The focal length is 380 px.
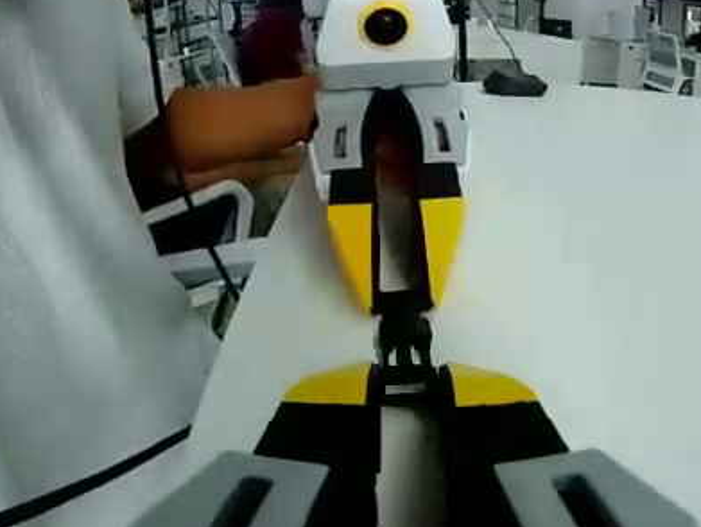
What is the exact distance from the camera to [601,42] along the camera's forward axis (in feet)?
9.798

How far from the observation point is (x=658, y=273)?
0.149 metres

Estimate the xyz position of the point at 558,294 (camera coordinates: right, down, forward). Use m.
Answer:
(0.095, 0.017, 0.156)

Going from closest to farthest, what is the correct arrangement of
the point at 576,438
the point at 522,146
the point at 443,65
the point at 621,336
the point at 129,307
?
the point at 576,438, the point at 621,336, the point at 443,65, the point at 129,307, the point at 522,146

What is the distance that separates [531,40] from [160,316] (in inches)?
84.96

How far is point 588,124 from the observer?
1.139ft

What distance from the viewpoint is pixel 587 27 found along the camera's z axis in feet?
10.472

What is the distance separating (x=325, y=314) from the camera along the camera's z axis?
16.9 cm

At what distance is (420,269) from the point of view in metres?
0.179

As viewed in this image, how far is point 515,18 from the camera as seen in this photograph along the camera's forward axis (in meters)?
4.606

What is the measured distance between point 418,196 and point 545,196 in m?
0.115

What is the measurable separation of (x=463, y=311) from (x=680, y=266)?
0.425 ft

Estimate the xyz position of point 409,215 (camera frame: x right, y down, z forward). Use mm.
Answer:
(35, -28, 221)

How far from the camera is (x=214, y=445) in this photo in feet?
0.390

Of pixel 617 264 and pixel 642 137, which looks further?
pixel 642 137

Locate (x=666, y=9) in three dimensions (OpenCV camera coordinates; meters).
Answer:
(4.635, -3.669, 3.160)

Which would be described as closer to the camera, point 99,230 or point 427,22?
point 427,22

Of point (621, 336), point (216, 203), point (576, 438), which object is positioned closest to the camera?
point (576, 438)

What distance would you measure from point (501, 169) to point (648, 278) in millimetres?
153

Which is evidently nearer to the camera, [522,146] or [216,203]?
[522,146]

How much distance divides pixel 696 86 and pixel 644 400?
10.567 feet

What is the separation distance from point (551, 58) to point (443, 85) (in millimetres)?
2041

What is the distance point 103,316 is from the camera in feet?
0.623
